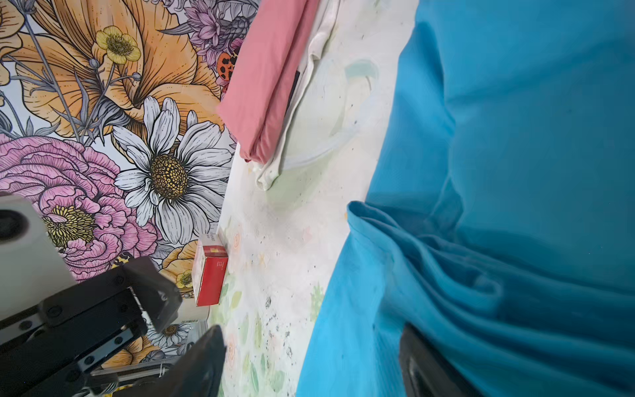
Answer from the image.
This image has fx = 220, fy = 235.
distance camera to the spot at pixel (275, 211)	12 inches
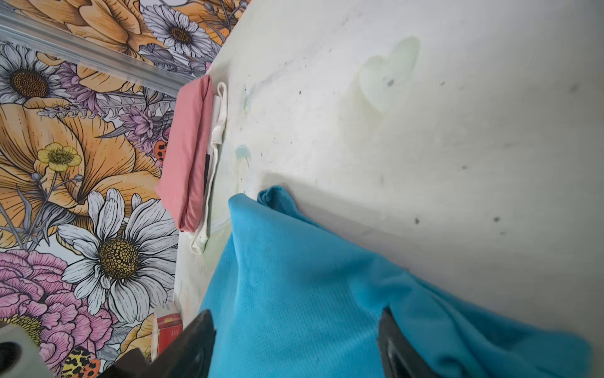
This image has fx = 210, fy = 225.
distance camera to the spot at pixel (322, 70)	6 inches
